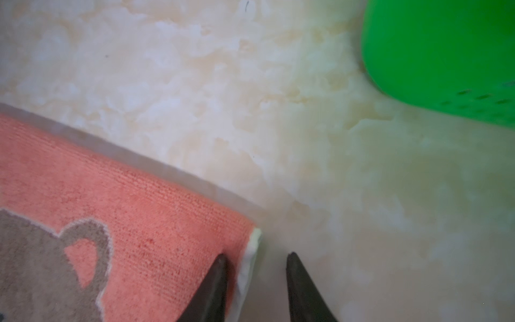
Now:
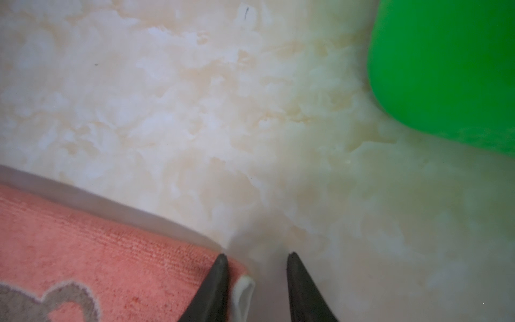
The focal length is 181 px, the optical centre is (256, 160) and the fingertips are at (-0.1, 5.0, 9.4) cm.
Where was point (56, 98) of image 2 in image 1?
[69, 87]
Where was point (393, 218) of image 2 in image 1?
[392, 192]
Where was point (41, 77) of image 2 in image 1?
[55, 69]
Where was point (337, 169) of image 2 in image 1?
[336, 147]
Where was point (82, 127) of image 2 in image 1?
[93, 113]
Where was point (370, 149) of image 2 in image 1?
[368, 126]
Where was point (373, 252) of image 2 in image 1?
[373, 225]
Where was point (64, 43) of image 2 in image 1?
[77, 38]
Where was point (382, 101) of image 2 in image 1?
[378, 81]
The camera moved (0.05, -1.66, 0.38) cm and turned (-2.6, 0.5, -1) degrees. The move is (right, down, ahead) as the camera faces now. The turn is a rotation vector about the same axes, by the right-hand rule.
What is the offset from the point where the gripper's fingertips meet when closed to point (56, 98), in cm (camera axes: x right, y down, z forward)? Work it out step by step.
Same point in image 1: (69, 87)
Lens distortion: small
With the camera's turn undone = (69, 87) rotated by (2.6, -0.5, 1) degrees = (63, 73)
Disparity in y = 73 - 98 = -25 px
Pixels from centre = 73 - 160 = -87 px
Depth = (focal length * move down - pixels from centre * move ahead) / disparity = (181 * (-1.66) - (-87) * 0.38) / (-25) = (-300.46 - (-33.06)) / (-25) = -267.4 / (-25) = 10.7 cm
Right of the camera ~ -11.9 cm
Down from the camera ~ -3.5 cm
From the fingertips = (right, down, depth) - fingertips = (-11.9, -3.5, 10.7) - (-0.1, 5.0, 9.4) = (-11.8, -8.5, 1.3) cm
Is that point where the fingertips would close? no
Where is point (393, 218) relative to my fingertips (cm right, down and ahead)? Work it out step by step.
Same point in image 1: (392, 192)
Lens distortion: small
With the camera's turn undone = (392, 192) rotated by (2.6, -0.5, 1) degrees = (388, 186)
Disparity in y = 186 - 218 = -32 px
Pixels from centre = 186 - 160 = 26 px
Depth = (focal length * move down - pixels from centre * move ahead) / disparity = (181 * (-1.66) - 26 * 0.38) / (-32) = (-300.46 - 9.88) / (-32) = -310.34 / (-32) = 9.7 cm
Right of the camera ~ 7.4 cm
Down from the camera ~ 2.9 cm
From the fingertips = (right, down, depth) - fingertips = (7.4, 2.9, 9.7) - (-0.1, 5.0, 9.4) = (7.5, -2.1, 0.3) cm
Is that point where the fingertips would close? no
